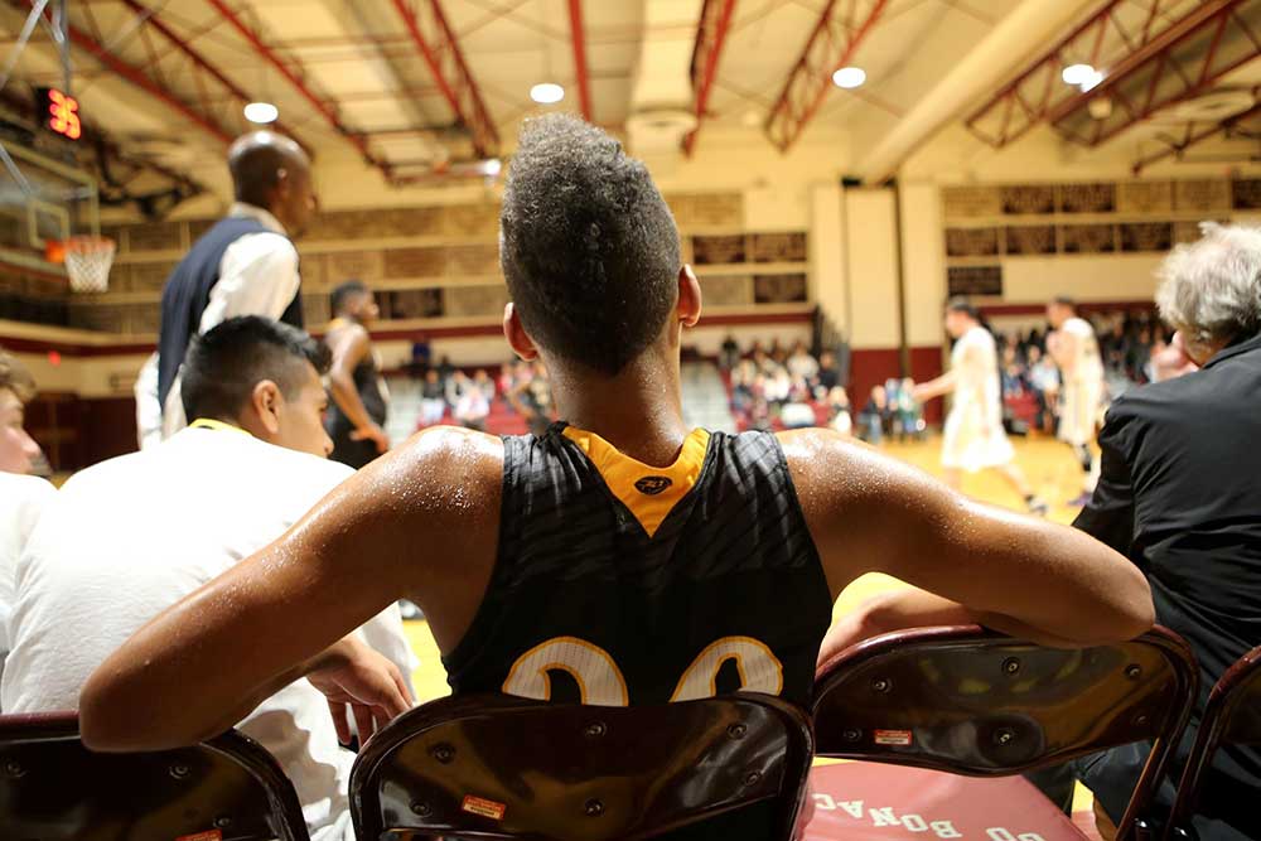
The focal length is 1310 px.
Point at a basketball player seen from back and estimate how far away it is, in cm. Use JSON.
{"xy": [603, 516], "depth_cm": 120.8}
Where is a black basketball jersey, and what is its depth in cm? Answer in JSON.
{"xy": [648, 575], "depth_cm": 120.1}
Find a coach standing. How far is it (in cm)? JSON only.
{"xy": [232, 270], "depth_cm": 311.2}
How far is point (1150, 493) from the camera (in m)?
1.892
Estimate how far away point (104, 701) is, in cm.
114.5
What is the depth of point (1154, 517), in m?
1.879
